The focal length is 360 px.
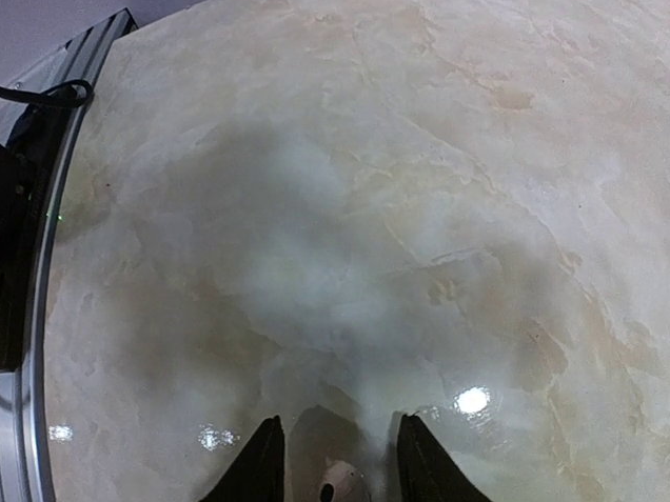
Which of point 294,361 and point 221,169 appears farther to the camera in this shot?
point 221,169

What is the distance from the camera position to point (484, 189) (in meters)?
0.123

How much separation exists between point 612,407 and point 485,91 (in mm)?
138

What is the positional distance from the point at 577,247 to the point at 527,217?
22mm

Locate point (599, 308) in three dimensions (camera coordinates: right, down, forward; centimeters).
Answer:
(9.1, 2.0, 10.0)

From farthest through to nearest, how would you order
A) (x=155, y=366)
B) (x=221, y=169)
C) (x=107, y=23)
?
(x=107, y=23)
(x=221, y=169)
(x=155, y=366)

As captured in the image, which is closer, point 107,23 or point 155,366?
point 155,366

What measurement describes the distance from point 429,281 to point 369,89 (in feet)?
0.300

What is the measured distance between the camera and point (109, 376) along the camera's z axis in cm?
11.7

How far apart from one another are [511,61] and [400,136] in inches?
3.13

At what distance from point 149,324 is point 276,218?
6.4 centimetres

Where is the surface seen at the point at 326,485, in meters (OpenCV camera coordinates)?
(-0.003, 0.072, 0.094)

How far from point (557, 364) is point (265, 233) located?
11.1cm

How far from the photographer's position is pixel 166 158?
0.505 ft

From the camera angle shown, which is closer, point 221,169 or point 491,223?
point 491,223

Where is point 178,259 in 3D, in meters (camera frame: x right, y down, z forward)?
(-0.061, 0.003, 0.131)

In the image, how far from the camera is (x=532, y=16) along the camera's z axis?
16.2 cm

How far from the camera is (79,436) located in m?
0.108

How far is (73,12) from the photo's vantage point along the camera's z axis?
0.240 metres

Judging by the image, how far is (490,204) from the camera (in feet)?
0.396

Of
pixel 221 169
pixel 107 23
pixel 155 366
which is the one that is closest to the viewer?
pixel 155 366

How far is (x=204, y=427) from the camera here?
4.16 inches

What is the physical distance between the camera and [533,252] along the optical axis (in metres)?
0.112
